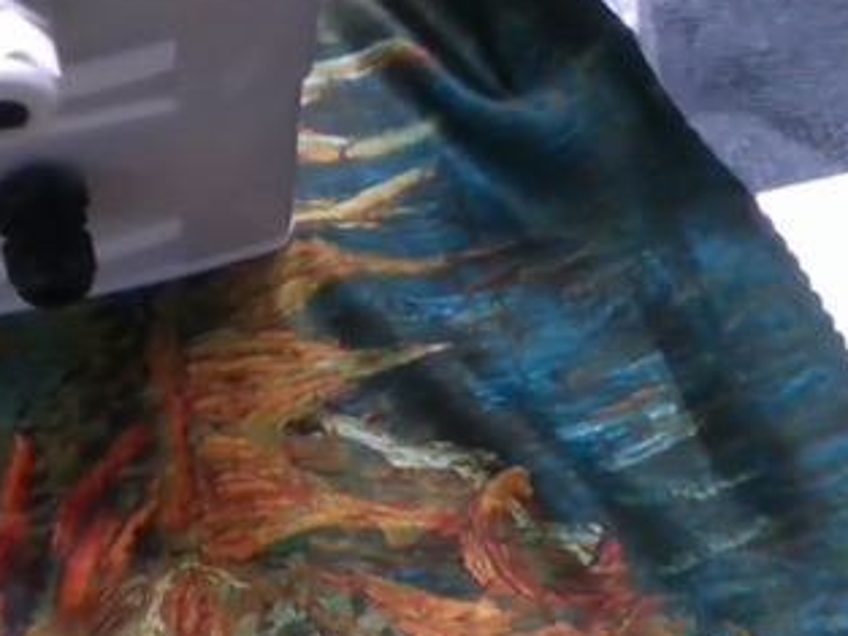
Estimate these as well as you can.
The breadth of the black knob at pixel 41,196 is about 2.3 cm.
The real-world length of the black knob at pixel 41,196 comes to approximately 4.1 cm.
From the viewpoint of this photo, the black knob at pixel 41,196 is 35.3 cm away.
